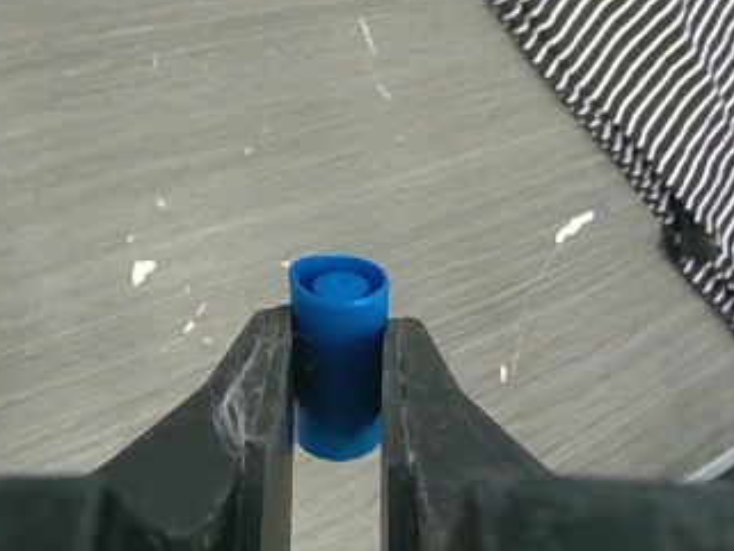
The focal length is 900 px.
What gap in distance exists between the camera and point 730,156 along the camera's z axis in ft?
1.750

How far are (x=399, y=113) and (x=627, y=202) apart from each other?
156mm

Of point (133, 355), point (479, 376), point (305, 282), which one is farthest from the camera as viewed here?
point (479, 376)

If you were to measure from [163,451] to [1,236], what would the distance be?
245mm

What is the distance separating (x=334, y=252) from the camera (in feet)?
1.264

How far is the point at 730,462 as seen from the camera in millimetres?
524

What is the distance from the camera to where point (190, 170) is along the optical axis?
350 mm

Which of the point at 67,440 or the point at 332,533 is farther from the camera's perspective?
the point at 332,533

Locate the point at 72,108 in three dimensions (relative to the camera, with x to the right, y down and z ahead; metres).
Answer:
(-0.109, -0.062, 0.325)

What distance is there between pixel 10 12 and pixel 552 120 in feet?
0.894

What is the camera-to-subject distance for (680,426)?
50.2 centimetres

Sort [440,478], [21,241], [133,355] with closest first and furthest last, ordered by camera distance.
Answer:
[440,478] → [21,241] → [133,355]

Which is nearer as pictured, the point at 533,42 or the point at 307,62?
the point at 307,62

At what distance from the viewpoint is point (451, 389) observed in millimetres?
111

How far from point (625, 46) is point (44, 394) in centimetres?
35.8

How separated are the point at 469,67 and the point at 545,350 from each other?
0.145 metres

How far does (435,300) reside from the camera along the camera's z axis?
1.358 ft

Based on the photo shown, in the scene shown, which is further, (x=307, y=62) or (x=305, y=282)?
(x=307, y=62)

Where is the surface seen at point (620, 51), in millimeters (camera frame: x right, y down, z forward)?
(140, -124, 495)

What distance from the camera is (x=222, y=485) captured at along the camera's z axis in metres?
0.080

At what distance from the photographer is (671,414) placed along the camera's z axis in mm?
498

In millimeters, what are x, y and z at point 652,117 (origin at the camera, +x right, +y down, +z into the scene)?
(159, -88, 501)

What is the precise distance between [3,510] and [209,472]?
0.051 meters
